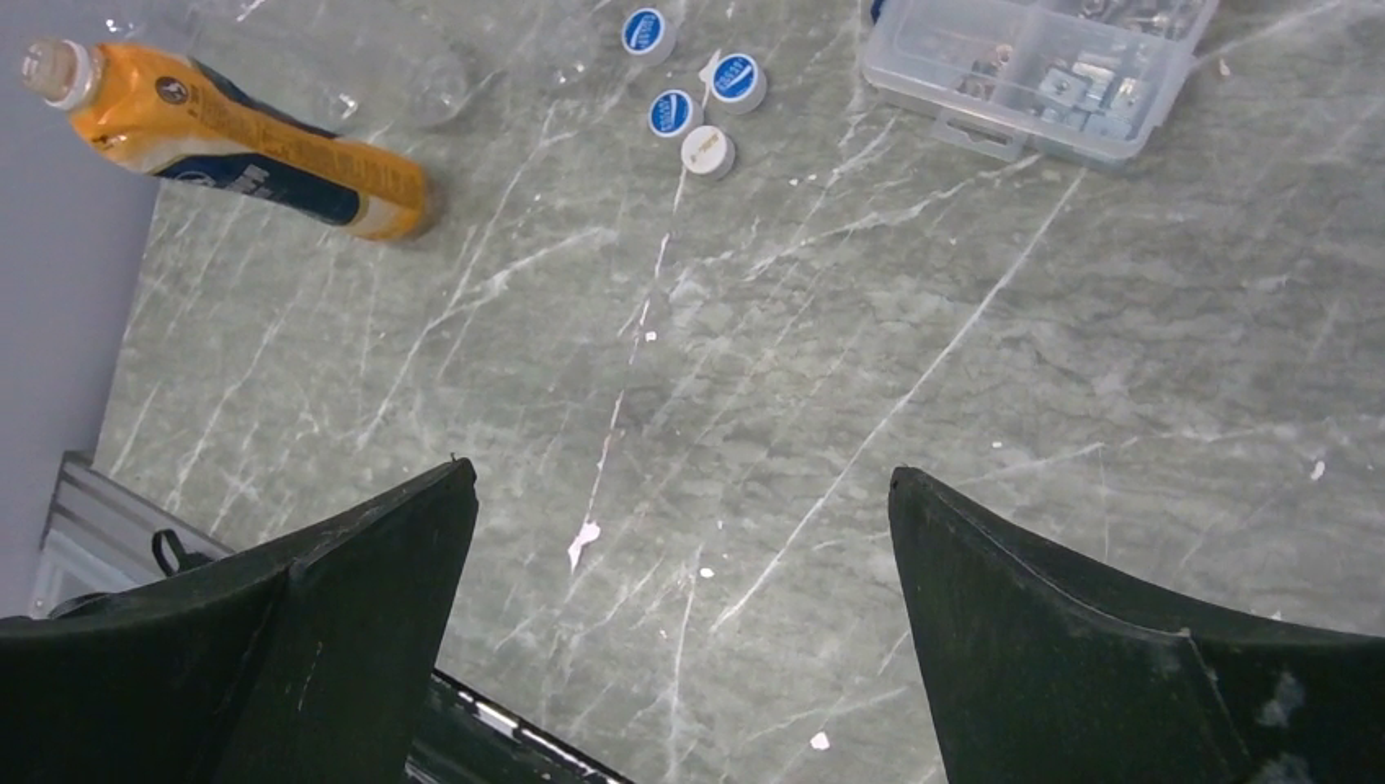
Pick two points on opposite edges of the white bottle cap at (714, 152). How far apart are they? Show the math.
Actual size ≈ 3.2 cm
Edge pixels: (682, 145), (733, 157)
Size in pixels = √((733 - 682)² + (157 - 145)²) = 52 px
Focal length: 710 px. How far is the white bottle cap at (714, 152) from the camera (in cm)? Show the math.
Distance = focal length × actual size / size in pixels = 710 × 3.2 / 52 = 43.7 cm
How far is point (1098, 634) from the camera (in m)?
0.069
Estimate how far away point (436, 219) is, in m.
0.499
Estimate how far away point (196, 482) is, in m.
0.582
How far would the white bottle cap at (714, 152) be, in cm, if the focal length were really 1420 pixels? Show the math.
Distance = focal length × actual size / size in pixels = 1420 × 3.2 / 52 = 87.4 cm
